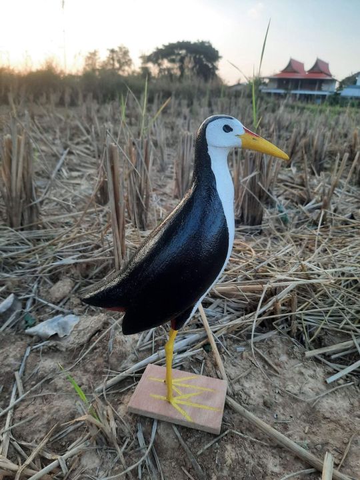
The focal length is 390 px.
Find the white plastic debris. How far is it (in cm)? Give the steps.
Pixel: (55, 327)
Endpoints: (25, 333), (79, 319)
Span in the image = √((79 − 25)² + (333 − 319)²) = 56 px
True span ≈ 7.0 cm
Depth = focal length × true span ÷ span in the image = 390 × 7.0 ÷ 56 = 48.8 cm
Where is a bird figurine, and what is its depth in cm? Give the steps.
Pixel: (183, 243)
Endpoints: (135, 333), (243, 127)
Span in the image = √((243 − 135)² + (333 − 127)²) = 233 px
True span ≈ 20.3 cm
Depth = focal length × true span ÷ span in the image = 390 × 20.3 ÷ 233 = 34.0 cm
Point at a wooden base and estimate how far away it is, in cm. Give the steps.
Pixel: (187, 399)
Endpoints: (135, 391), (223, 407)
Span in the image = √((223 − 135)² + (407 − 391)²) = 89 px
True span ≈ 9.2 cm
Depth = focal length × true span ÷ span in the image = 390 × 9.2 ÷ 89 = 40.3 cm
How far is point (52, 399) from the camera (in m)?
0.41
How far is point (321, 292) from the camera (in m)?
0.53
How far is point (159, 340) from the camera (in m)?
0.49
